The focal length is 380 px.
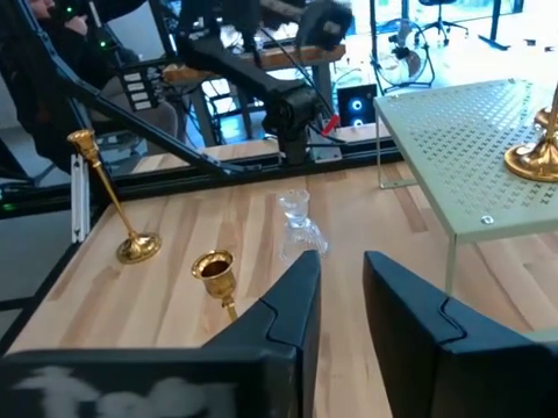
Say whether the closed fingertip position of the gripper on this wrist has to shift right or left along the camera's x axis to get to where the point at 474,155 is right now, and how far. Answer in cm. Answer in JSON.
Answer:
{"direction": "right", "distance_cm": 17.8}

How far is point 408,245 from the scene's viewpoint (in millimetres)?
494

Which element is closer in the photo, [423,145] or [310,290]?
[310,290]

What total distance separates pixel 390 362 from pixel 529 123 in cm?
42.8

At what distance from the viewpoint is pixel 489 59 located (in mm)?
3251

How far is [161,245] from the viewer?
0.600 m

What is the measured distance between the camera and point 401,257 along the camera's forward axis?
478mm

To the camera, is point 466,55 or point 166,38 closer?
point 166,38

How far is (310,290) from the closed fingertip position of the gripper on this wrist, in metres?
0.033

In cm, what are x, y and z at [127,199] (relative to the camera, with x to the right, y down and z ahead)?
(-28.3, -1.9, 73.7)

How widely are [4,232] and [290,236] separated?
8.371 ft

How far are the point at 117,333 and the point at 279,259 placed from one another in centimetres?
21.5

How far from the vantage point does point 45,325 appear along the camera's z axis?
501mm

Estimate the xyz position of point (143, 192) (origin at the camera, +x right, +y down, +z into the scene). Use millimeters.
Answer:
(-251, -32, 731)

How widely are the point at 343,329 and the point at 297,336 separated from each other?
36.9cm

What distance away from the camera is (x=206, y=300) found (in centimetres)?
48.5

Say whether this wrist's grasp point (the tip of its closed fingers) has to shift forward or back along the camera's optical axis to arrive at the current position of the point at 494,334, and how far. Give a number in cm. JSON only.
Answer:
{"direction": "back", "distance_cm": 4.9}

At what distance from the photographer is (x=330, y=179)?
67.1 centimetres

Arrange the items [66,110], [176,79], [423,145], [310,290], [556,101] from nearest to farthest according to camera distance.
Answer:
[310,290] → [556,101] → [423,145] → [66,110] → [176,79]

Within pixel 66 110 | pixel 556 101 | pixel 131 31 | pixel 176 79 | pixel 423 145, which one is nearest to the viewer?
pixel 556 101

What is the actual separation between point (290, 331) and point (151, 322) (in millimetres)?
452

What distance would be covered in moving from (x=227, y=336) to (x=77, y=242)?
0.670 metres

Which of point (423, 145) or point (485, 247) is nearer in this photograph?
point (423, 145)

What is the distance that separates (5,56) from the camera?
23.59 inches

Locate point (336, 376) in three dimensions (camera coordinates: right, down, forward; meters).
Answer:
(0.057, 0.164, 0.365)

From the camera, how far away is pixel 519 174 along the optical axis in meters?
0.322

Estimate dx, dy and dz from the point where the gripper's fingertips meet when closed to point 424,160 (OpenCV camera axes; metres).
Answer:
(0.129, -0.067, 0.266)
